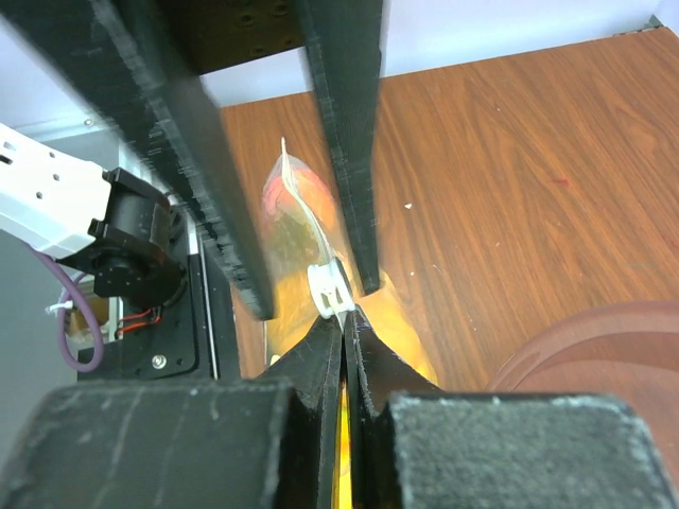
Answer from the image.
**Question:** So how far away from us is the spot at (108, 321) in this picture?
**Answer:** ~16.5 inches

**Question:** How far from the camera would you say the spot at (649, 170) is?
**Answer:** ~20.0 inches

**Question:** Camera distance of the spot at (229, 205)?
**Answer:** ~3.9 inches

